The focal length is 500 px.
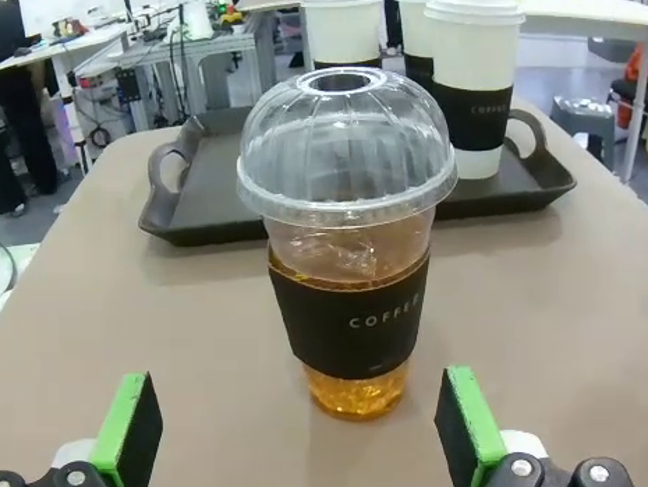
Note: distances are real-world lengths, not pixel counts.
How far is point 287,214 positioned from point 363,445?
0.14 meters

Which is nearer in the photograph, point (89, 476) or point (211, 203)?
point (89, 476)

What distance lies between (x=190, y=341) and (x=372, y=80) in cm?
21.8

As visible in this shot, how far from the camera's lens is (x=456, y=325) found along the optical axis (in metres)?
0.32

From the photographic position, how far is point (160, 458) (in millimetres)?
251

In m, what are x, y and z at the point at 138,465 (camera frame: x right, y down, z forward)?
(-0.043, 0.053, 0.106)

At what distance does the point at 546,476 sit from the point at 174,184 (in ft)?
1.54

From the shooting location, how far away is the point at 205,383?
0.30m

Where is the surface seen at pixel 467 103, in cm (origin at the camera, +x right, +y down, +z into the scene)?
(12.7, -12.2, 42.2)

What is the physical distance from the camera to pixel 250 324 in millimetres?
339

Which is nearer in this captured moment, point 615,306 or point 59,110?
point 615,306

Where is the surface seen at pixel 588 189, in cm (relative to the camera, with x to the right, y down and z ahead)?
(26.2, -5.3, 45.0)

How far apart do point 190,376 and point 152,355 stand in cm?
3.6

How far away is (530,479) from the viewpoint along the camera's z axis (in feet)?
0.28

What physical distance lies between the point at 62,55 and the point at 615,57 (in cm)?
445.3

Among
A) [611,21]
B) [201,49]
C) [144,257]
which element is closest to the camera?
[144,257]

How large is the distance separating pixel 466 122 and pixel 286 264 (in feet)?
0.96

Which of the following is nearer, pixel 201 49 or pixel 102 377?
pixel 102 377

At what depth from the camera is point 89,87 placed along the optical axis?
2576 millimetres

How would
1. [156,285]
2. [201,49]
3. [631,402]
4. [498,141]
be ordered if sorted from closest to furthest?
1. [631,402]
2. [156,285]
3. [498,141]
4. [201,49]

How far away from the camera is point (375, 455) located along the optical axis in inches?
9.73

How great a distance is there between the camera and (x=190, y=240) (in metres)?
0.41

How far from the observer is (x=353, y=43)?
0.50 m
